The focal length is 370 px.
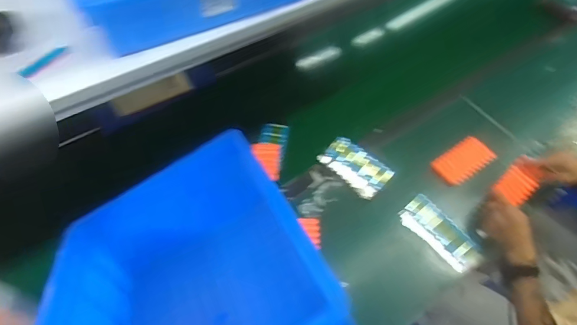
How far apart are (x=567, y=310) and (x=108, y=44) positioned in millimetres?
1202

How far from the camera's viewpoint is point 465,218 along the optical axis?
94.5cm

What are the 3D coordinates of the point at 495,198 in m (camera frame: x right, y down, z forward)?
(0.472, 0.082, 0.849)

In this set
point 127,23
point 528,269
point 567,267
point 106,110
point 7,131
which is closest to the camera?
point 127,23

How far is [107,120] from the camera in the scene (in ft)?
2.878

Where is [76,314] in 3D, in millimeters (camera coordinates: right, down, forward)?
(-262, 188, 461)

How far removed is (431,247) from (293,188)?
0.348 metres

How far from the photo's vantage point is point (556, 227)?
1.748 meters

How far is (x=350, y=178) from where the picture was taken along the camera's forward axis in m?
0.925

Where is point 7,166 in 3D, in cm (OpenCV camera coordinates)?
(-49.4, 0.7, 65.3)

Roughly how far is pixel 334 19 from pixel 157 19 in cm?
117.9

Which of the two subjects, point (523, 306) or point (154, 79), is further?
point (523, 306)

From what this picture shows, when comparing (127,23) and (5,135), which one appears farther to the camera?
(5,135)

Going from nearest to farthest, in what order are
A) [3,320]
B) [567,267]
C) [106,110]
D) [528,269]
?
[3,320], [528,269], [106,110], [567,267]

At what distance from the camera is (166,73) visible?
0.437 m

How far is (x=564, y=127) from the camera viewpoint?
3.636 ft

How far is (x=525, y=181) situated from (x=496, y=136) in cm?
23.4

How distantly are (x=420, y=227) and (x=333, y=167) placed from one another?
25.5 cm

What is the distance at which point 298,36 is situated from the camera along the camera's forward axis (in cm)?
159.0

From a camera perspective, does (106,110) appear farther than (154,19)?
Yes

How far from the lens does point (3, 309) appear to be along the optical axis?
0.536 m

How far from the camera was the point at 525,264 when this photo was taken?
785 millimetres

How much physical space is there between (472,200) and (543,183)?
0.278 meters
